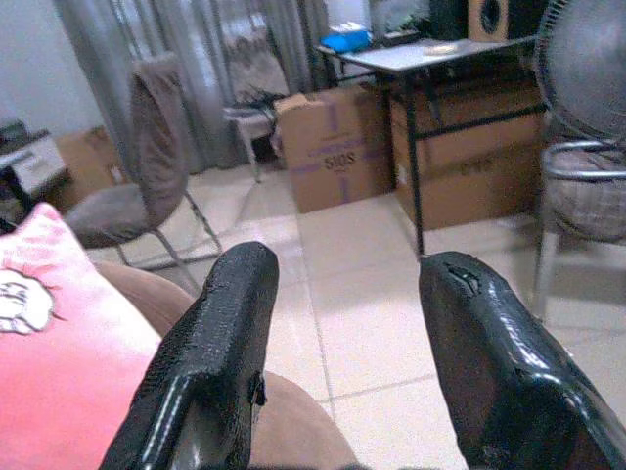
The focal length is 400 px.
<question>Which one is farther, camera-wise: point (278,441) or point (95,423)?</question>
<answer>Point (278,441) lies farther out.</answer>
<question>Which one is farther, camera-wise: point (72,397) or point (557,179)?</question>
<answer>Point (557,179) lies farther out.</answer>
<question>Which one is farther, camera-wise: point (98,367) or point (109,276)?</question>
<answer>Point (109,276) lies farther out.</answer>
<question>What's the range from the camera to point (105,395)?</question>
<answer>47.8cm.</answer>
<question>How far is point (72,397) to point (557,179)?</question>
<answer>My estimate is 106.0cm.</answer>
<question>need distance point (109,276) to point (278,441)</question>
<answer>35.4cm or so.</answer>
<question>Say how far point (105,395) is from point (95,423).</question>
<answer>Roughly 3.2cm in a straight line.</answer>
